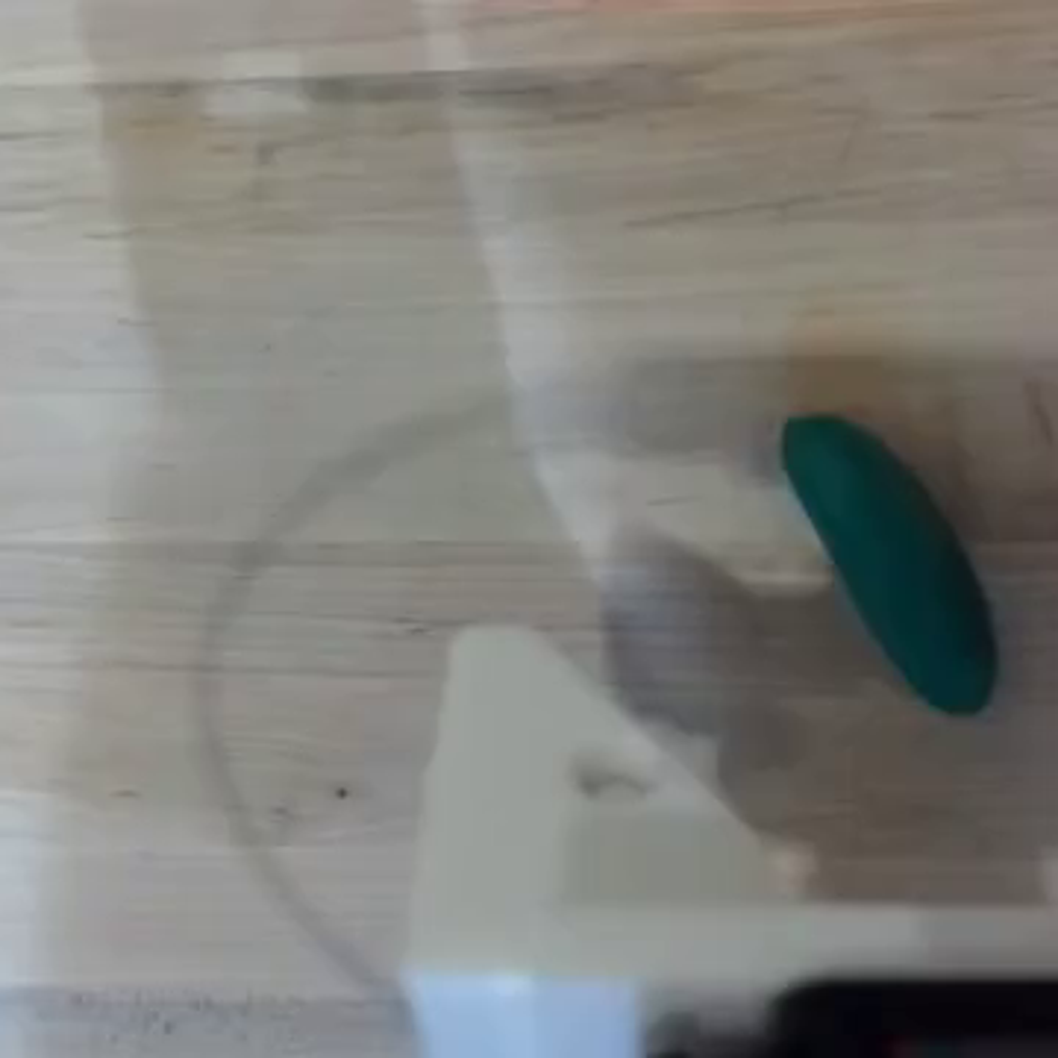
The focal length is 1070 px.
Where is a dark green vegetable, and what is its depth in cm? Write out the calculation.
Position in the image: (891, 545)
Endpoints: (825, 416), (977, 711)
Apparent size = sqrt((977 - 825)^2 + (711 - 416)^2) = 332 px
Actual size ≈ 9.1 cm
Distance from the camera = focal length * actual size / apparent size = 1070 * 9.1 / 332 = 29.3 cm
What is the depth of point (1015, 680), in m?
0.308
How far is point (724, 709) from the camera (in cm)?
31.4
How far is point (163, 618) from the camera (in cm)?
33.0
